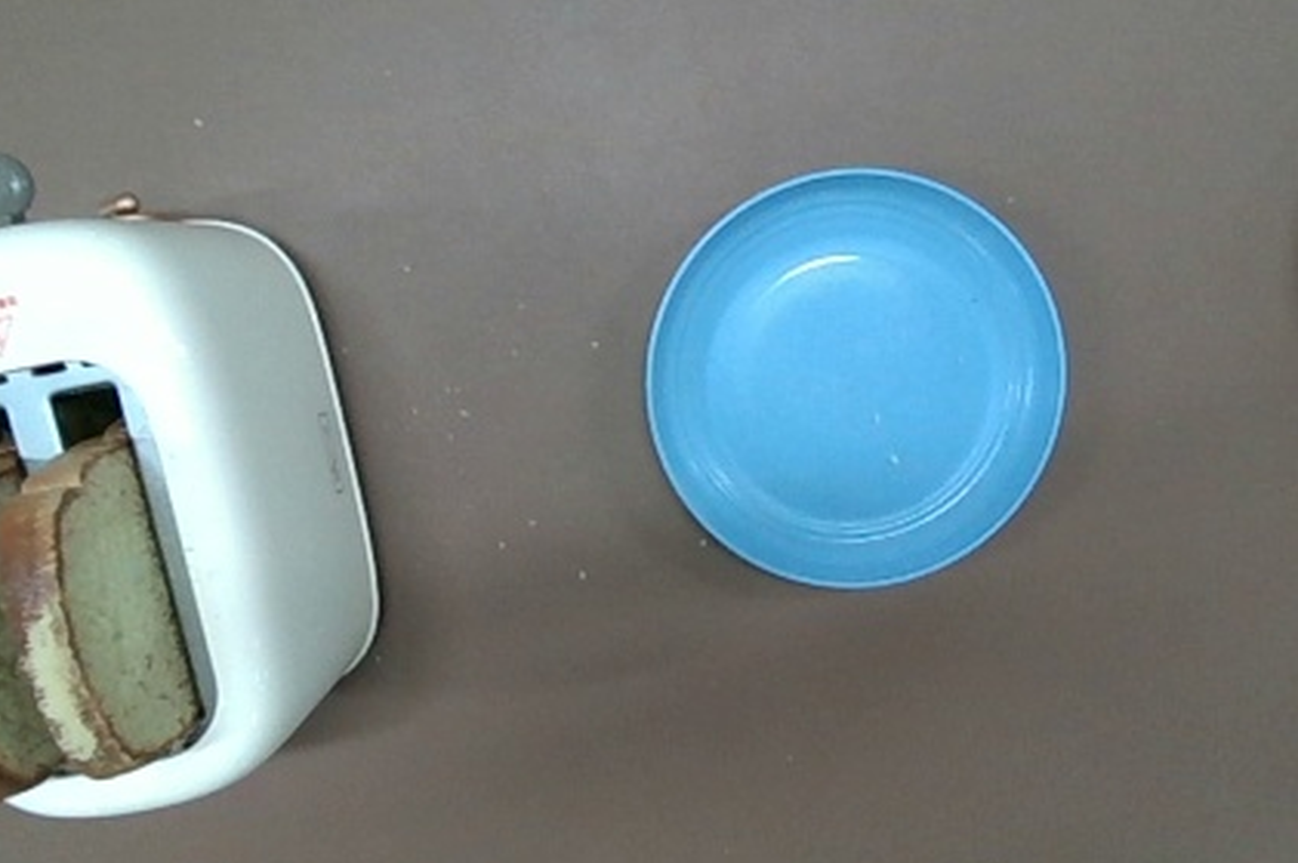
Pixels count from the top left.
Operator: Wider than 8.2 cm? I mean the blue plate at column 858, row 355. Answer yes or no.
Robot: yes
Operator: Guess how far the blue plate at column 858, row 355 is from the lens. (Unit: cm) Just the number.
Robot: 57.9
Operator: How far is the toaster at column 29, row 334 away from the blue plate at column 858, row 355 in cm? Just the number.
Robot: 35.5
